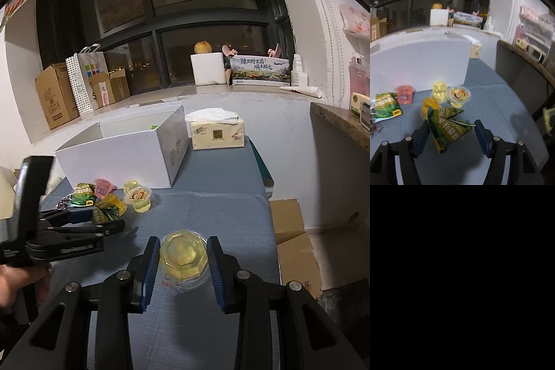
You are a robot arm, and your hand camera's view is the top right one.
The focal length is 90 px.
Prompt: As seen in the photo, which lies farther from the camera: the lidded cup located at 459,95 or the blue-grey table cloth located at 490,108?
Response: the blue-grey table cloth

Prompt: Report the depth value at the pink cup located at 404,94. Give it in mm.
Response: 155 millimetres

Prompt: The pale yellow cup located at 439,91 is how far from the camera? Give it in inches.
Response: 6.8 inches

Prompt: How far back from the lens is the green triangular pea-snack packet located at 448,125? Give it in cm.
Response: 9.8 centimetres

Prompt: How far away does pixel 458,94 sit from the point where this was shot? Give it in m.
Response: 0.167 metres

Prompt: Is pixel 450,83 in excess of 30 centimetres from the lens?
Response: nope

